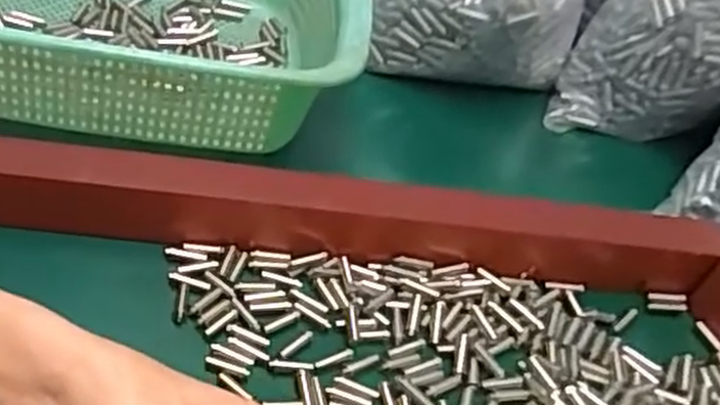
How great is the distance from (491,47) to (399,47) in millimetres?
58

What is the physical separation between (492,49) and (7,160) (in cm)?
31.2

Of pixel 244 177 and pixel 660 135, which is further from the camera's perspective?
pixel 660 135

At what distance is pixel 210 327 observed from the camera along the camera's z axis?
0.361 m

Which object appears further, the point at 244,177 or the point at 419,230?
the point at 419,230

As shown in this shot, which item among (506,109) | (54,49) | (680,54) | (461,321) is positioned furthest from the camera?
(506,109)

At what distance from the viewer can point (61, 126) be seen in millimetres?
408

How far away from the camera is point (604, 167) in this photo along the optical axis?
560 millimetres

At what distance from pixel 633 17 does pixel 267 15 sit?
23.1 centimetres

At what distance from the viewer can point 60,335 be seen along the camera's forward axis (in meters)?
0.265

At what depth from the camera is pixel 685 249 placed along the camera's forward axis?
0.441m

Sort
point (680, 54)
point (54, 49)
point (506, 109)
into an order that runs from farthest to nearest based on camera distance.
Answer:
1. point (506, 109)
2. point (680, 54)
3. point (54, 49)

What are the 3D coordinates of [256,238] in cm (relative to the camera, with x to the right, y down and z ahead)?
(-5.5, 1.9, 40.5)

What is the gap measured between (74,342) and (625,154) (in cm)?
40.9

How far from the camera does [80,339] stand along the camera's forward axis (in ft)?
0.872

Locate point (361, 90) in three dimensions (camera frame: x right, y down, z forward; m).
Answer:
(-0.002, -0.077, 0.557)

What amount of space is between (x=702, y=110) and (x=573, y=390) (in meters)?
0.239

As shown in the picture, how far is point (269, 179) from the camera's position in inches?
15.34

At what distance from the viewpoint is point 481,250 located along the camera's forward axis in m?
0.429

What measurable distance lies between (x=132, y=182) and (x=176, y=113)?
0.195ft

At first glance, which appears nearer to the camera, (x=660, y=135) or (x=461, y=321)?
(x=461, y=321)

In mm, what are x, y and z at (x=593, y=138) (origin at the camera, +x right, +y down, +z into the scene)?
(150, -41, 565)

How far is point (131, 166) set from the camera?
0.374 meters
